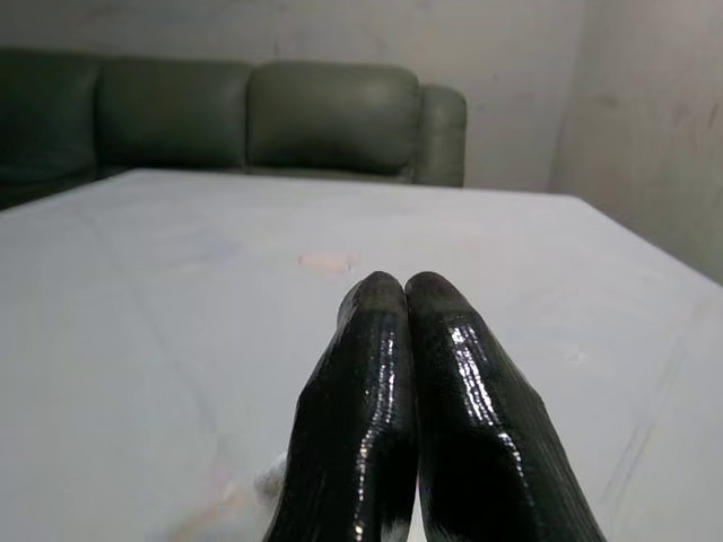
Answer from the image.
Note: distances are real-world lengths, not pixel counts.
range the spot at (315, 277) to the spot at (160, 522) = 24 cm
range the spot at (150, 408) to the spot at (452, 197) = 59 cm
range the spot at (189, 444) to the spot at (533, 208) = 64 cm
the spot at (160, 522) camera depth = 15 cm
